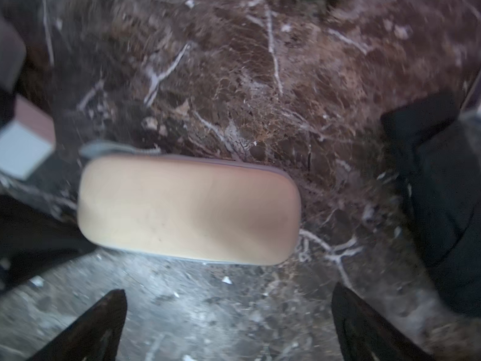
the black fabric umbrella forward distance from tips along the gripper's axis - 0.07 m
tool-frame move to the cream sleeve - left 0.03 m, up 0.00 m, forward 0.07 m
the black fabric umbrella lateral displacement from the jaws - right 0.16 m
